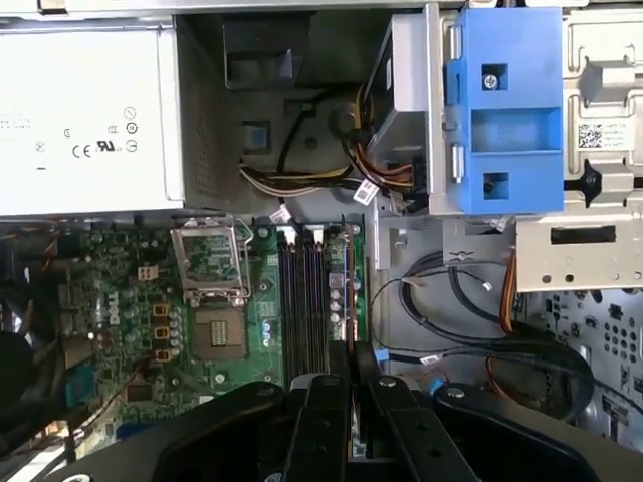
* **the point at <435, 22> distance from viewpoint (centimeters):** 16.1
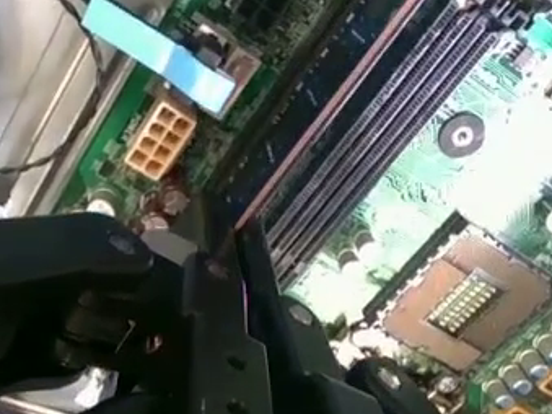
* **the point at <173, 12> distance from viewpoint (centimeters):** 15.4
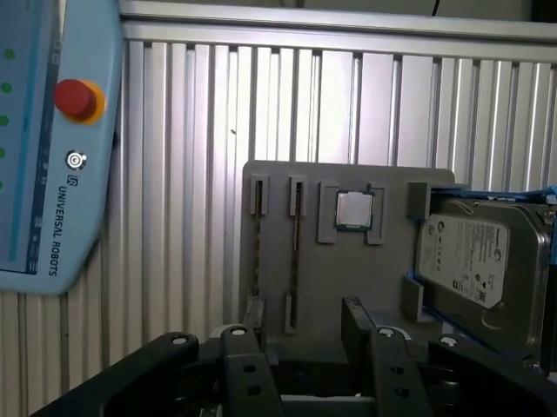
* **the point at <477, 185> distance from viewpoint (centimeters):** 34.3
